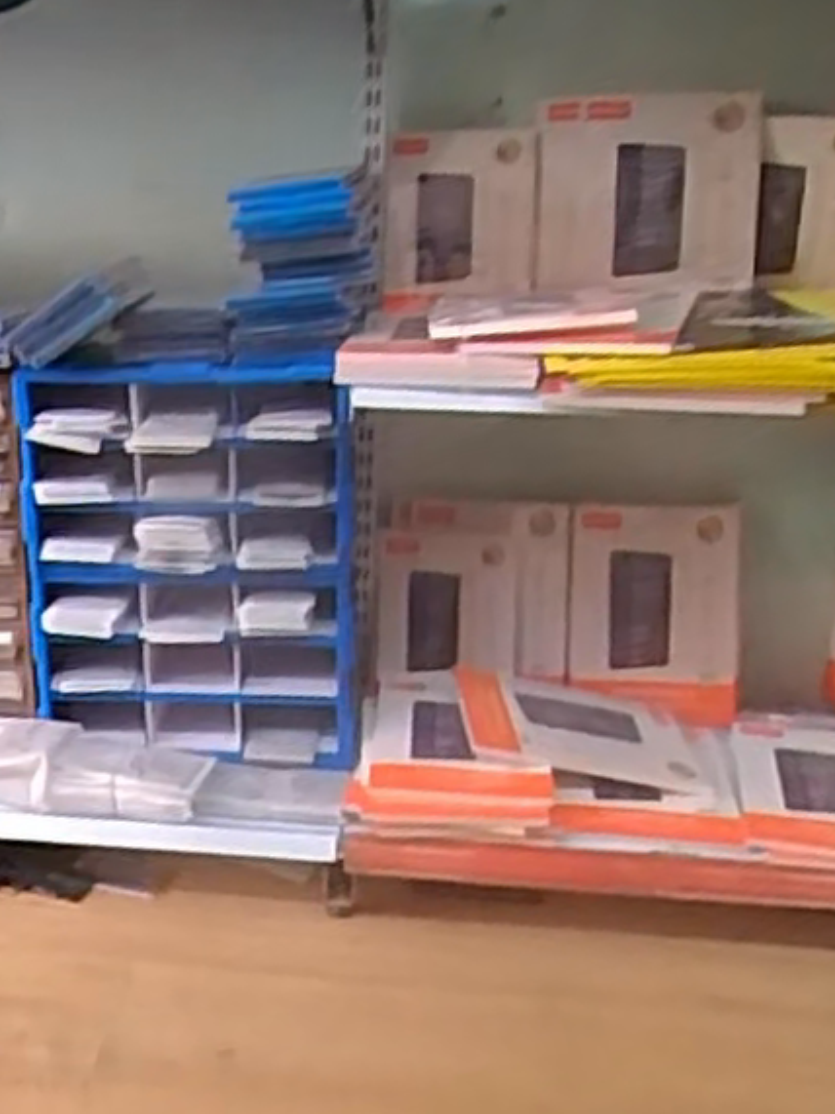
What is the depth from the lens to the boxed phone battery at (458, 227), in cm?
154.3
